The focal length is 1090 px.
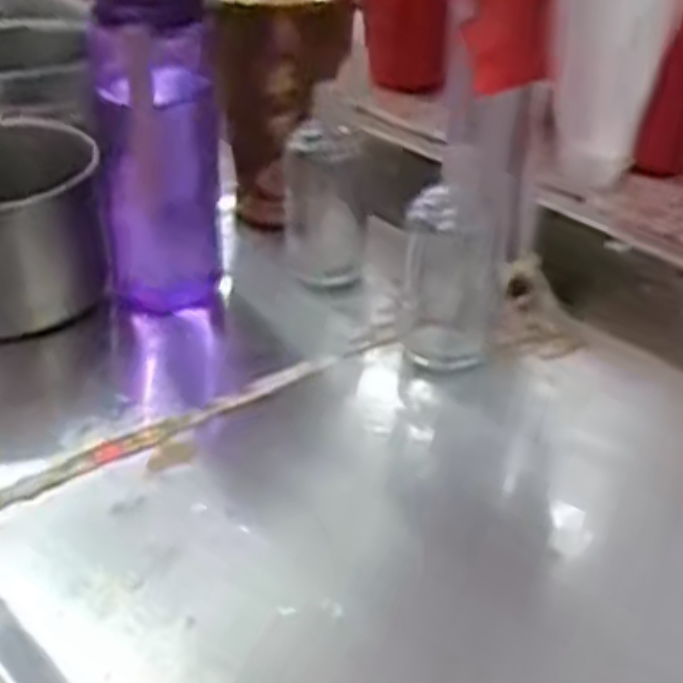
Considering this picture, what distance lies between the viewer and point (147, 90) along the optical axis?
0.588 m

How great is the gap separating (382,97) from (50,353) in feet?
1.238

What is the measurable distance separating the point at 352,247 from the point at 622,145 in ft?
0.803

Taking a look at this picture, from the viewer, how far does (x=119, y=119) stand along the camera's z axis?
596 millimetres

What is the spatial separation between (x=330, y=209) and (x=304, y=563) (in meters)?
0.227

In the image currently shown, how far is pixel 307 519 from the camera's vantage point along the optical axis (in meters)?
0.616

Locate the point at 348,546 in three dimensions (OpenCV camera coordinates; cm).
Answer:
(0.4, 12.0, 63.3)

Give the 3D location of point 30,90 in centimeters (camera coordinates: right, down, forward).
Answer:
(-22.8, -18.2, 81.7)

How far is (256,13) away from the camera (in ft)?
2.284

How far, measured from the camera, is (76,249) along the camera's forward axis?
25.31 inches

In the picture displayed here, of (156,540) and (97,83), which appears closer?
(156,540)

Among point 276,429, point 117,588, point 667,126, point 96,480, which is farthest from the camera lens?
point 667,126

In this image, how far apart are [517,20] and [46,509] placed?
0.340 metres

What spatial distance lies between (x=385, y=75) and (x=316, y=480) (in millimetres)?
407

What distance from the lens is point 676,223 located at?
0.721 meters

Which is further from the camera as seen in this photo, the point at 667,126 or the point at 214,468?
the point at 667,126

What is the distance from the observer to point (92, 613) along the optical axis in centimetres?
45.5

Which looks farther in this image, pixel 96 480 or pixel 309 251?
pixel 309 251

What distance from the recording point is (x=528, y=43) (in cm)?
58.2

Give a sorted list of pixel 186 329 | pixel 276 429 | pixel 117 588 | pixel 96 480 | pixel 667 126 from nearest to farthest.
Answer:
pixel 117 588 < pixel 96 480 < pixel 276 429 < pixel 186 329 < pixel 667 126

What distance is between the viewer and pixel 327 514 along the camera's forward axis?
2.042ft

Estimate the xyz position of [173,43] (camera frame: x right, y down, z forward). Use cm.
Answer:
(-9.0, -15.9, 60.4)

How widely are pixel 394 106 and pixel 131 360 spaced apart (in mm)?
353
